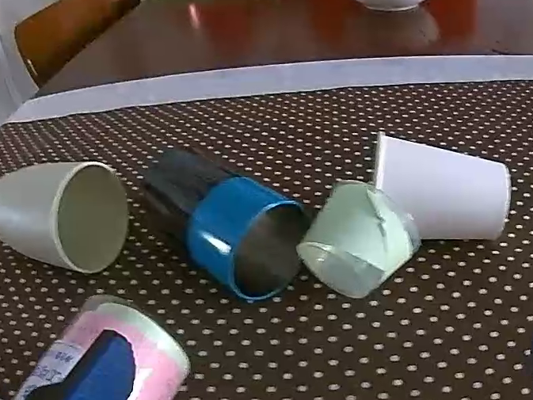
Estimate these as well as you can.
If a tool must reach the white paper cup at (x=454, y=196) from the side not facing the pale green cup at (x=362, y=235), is that right or left, from the camera's view?
1) left
2) right

2) right

Counting the pale green cup at (x=362, y=235) and the white paper cup at (x=454, y=196), how many lie further left in the image than the white paper cup at (x=454, y=196): one or none?
1) none
2) one

2) one

